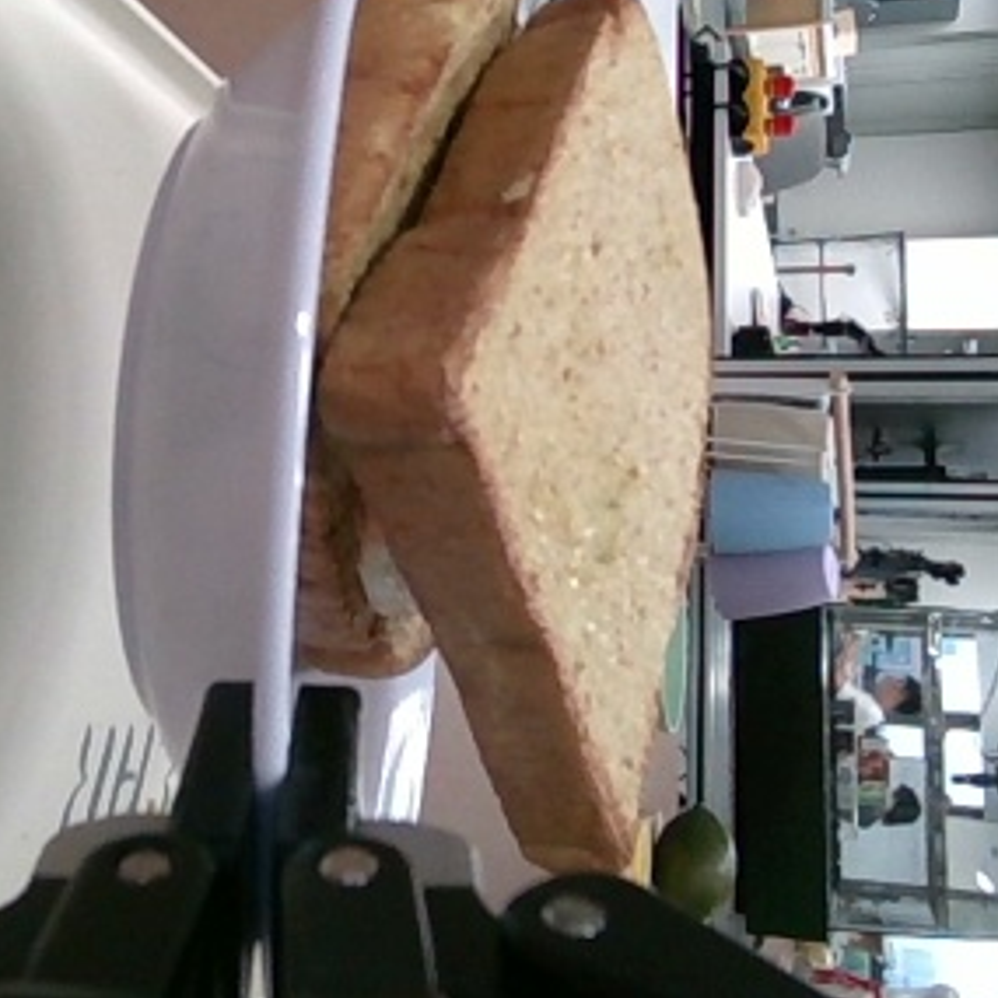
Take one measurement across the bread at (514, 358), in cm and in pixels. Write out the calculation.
Physical size ~ 13.1 cm
Endpoints: (514, 40), (514, 835)
Size in pixels = 835 - 40 = 795 px
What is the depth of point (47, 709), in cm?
32.3
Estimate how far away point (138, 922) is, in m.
0.110
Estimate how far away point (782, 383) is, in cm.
130.2
